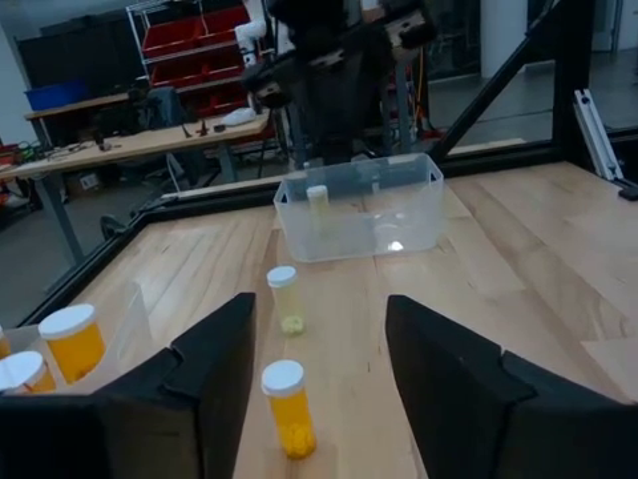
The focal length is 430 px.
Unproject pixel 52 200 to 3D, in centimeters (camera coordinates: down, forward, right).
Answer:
(-26.0, 273.1, -176.9)

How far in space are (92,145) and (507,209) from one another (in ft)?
9.15

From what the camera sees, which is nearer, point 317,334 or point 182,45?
point 317,334

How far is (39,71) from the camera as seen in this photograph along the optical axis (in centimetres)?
425.4

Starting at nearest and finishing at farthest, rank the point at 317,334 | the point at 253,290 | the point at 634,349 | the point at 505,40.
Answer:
1. the point at 634,349
2. the point at 317,334
3. the point at 253,290
4. the point at 505,40

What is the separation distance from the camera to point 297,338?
397mm

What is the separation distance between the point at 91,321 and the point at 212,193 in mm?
535

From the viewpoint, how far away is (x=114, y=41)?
4.14 meters

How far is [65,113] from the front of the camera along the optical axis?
3329 mm

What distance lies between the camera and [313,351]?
0.38m

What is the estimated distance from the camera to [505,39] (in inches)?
186.68

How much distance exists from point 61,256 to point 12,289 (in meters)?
0.48

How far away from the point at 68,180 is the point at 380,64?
15.121 feet

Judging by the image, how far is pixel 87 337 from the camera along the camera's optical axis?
0.30m

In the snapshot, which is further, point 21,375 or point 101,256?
point 101,256

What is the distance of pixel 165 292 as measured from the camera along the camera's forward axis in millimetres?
518

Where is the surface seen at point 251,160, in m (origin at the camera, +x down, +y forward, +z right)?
(-0.588, 3.190, -0.504)

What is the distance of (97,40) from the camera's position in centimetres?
414.8

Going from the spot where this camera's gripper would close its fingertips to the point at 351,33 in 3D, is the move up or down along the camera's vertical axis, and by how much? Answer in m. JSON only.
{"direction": "up", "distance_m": 0.193}

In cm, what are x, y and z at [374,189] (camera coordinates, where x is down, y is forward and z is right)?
(-6.2, 54.9, 6.8)

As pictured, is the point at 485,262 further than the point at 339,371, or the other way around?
the point at 485,262

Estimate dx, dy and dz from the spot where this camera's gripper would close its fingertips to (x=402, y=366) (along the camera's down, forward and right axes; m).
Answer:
(0.008, -0.013, 0.016)

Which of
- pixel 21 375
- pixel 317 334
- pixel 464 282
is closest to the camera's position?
pixel 21 375

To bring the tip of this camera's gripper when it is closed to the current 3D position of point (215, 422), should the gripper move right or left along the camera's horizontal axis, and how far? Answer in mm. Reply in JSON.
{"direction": "left", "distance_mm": 19}

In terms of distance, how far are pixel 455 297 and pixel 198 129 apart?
2.22 meters

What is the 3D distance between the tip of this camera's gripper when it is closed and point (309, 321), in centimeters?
31.6

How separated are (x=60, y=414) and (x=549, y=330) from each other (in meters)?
0.39
